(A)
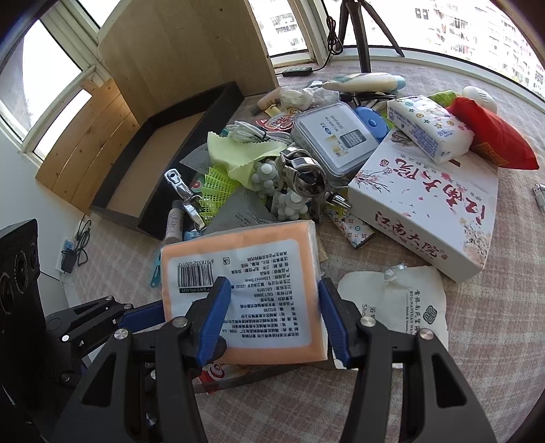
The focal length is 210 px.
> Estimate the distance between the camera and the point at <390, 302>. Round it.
Around 5 inches.
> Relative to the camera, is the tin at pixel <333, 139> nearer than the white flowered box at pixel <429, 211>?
no
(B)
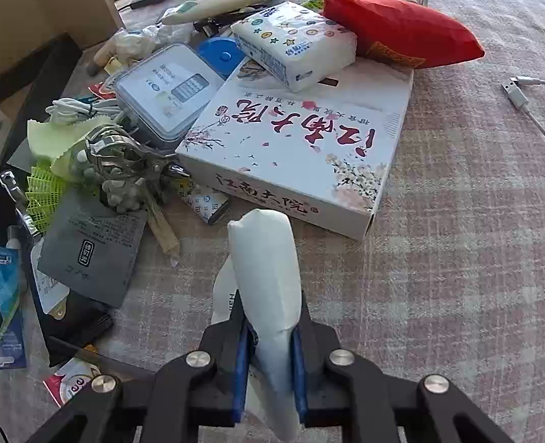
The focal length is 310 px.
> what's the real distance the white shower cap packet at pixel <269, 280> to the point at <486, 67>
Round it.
They're about 11 inches apart.
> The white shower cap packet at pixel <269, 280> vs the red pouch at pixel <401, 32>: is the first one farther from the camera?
no
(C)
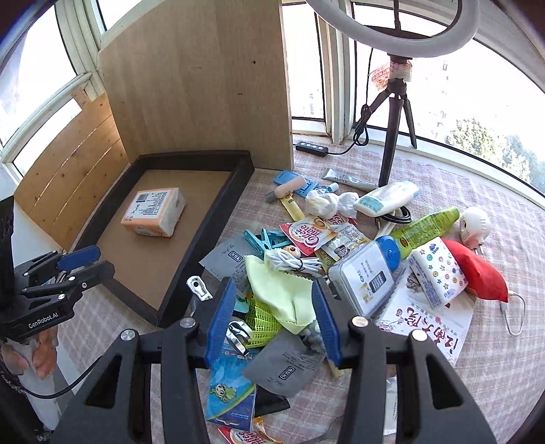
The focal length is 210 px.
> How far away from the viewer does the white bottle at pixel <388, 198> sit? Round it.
Looks like 10 inches.
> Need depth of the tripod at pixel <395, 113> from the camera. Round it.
The tripod at pixel <395, 113> sits about 10 inches away.
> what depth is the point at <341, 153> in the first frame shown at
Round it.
Somewhere near 7 inches.
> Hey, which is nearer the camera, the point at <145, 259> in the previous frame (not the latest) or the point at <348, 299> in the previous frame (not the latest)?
Looks like the point at <348, 299> in the previous frame (not the latest).
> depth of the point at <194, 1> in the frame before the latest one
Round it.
It's 9 inches away.
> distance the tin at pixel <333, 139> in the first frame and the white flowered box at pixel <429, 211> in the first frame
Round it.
They're about 4 inches apart.
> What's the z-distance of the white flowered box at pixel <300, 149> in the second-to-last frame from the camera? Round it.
Depth: 7 inches.
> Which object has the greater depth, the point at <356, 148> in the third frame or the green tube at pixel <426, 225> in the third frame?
My answer is the point at <356, 148> in the third frame.
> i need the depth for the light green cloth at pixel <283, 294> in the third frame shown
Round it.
Close to 8 inches.
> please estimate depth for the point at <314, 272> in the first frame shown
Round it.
Roughly 4 inches from the viewpoint.
